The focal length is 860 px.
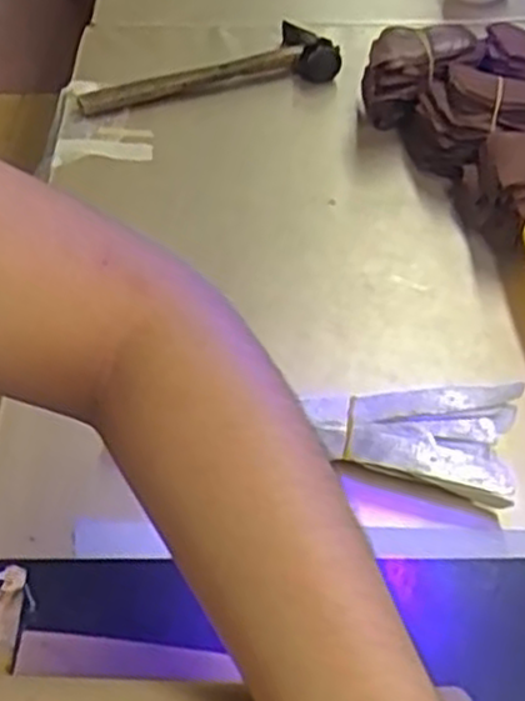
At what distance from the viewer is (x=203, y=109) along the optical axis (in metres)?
0.776

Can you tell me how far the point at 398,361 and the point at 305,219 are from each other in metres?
0.157

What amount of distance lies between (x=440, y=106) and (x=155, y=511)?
50.7cm

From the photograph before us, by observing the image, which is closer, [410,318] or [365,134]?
[410,318]

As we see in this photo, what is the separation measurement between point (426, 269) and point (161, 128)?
0.276 m

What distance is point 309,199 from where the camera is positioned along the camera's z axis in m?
0.688

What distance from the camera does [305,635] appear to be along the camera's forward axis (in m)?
0.248

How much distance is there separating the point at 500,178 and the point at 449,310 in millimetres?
102

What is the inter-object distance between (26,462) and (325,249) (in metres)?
0.279

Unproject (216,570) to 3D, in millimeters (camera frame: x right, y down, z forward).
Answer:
(-14, 68, 269)

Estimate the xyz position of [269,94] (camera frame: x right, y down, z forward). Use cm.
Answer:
(0.6, -23.7, 79.3)

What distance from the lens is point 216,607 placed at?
274mm

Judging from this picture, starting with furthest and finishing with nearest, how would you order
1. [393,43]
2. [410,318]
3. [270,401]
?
[393,43] → [410,318] → [270,401]

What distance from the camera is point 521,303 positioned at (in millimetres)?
679

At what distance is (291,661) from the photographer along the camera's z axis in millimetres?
248

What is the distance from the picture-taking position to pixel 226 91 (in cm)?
80.0

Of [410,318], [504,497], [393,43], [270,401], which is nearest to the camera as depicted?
[270,401]

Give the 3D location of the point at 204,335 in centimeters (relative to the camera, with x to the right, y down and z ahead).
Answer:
(-2.0, -0.5, 29.6)

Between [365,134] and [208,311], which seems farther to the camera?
[365,134]

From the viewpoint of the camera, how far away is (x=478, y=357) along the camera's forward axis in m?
0.579

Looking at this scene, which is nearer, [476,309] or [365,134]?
[476,309]

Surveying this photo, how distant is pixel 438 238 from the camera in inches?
26.19

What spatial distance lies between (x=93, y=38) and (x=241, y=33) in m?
0.151
